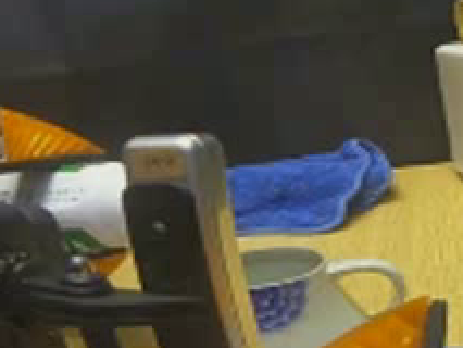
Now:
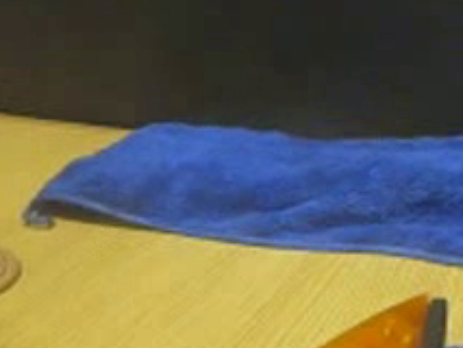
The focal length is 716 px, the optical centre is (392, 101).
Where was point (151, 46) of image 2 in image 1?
[57, 122]
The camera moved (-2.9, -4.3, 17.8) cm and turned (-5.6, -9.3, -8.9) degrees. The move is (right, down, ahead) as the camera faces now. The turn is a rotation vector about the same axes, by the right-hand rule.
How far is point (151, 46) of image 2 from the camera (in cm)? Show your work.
In image 1: (57, 122)
Lens distortion: too large to triangulate
Depth by eye ≈ 63.9 cm
